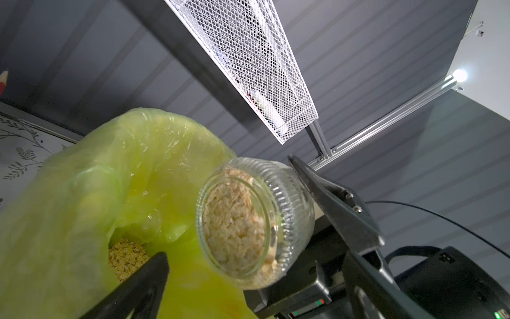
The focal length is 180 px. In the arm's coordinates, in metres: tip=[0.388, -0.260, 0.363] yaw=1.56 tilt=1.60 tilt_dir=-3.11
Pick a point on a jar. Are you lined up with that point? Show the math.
Jar: pixel (255, 219)
Spot straight below the gripper: (255, 260)
Gap right in the picture ≈ -0.011 m
Gap up in the picture ≈ 0.013 m
Picture right, in the arm's axes = (cos(yaw), sin(yaw)) = (cos(1.56), sin(1.56)) = (0.011, 1.000)
Picture up, in the arm's axes = (-sin(yaw), cos(yaw)) = (-1.000, 0.011)
Move = gap right × picture right + gap up × picture up = -0.011 × (0.011, 1.000) + 0.013 × (-1.000, 0.011) = (-0.013, -0.011) m
New position = tip + move = (0.388, -0.260) + (-0.013, -0.011) = (0.375, -0.271) m
Length of the move = √((-0.013)² + (-0.011)²) = 0.017 m
Lined up (within 0.02 m)? 0.017 < 0.02, so yes
